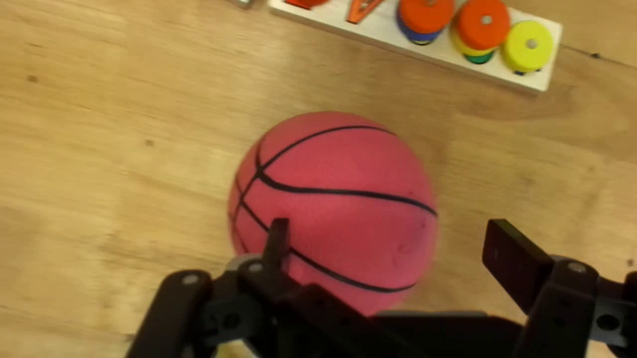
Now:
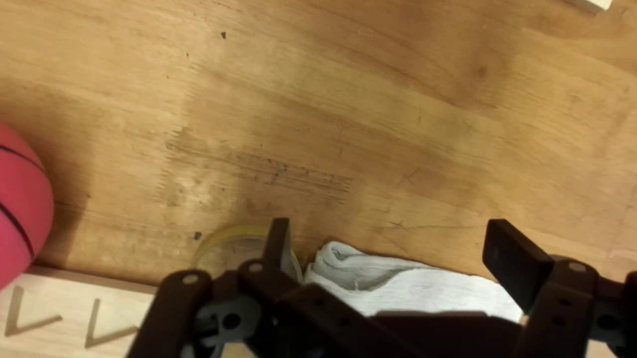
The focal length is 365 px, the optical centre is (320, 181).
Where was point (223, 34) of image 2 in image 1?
[149, 142]
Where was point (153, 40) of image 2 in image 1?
[88, 153]
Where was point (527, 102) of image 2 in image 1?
[472, 187]
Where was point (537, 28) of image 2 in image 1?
[473, 113]
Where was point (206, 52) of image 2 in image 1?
[135, 161]
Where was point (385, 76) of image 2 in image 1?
hidden
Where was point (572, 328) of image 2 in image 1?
on the gripper
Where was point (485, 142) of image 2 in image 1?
hidden
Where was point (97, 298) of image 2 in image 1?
out of view
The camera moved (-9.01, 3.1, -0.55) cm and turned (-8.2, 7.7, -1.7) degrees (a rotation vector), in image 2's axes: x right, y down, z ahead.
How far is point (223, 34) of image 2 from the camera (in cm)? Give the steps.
Match in image 1: (149, 142)
Lens distortion: small
Corrected for the turn = (149, 142) rotated by (8.2, -7.7, 1.7) degrees = (81, 76)
Disparity in x = 81 - 223 = -142 px
Pixels from centre = 81 - 320 = -239 px
Depth = (focal length × move right - pixels from centre × move ahead) / disparity = (365 × (-9.01) - (-239) × (-0.55)) / (-142) = (-3288.65 - 131.45) / (-142) = -3420.1 / (-142) = 24.1 cm
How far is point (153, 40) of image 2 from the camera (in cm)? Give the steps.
Match in image 1: (88, 153)
Lens distortion: small
Corrected for the turn = (88, 153) rotated by (8.2, -7.7, 1.7) degrees = (7, 85)
Disparity in x = 7 - 153 = -146 px
Pixels from centre = 7 - 320 = -313 px
Depth = (focal length × move right - pixels from centre × move ahead) / disparity = (365 × (-9.01) - (-313) × (-0.55)) / (-146) = (-3288.65 - 172.15) / (-146) = -3460.8 / (-146) = 23.7 cm
